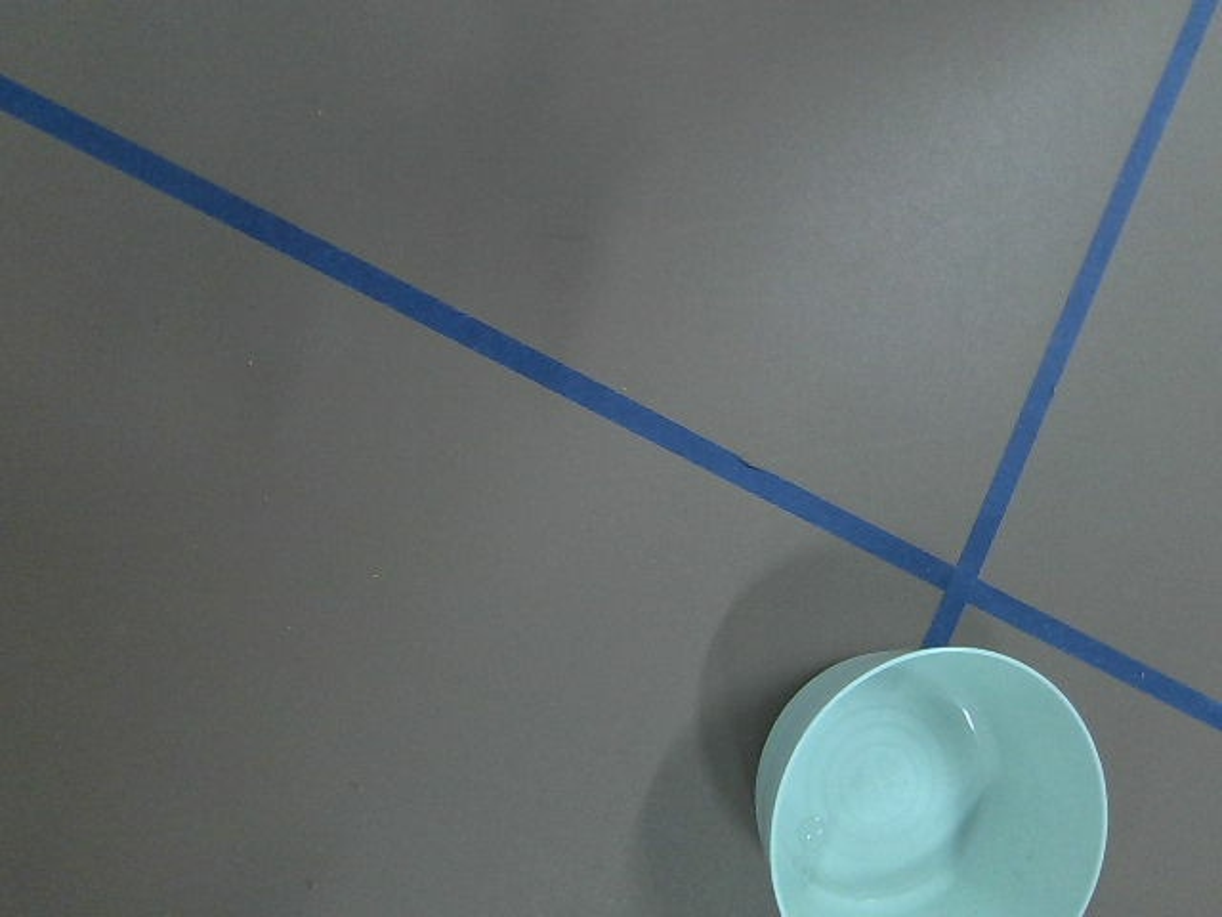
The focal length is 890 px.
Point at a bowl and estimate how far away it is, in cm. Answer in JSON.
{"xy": [930, 778], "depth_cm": 32.5}
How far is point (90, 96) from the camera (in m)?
0.280
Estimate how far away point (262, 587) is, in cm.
29.0
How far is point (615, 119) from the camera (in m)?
0.308
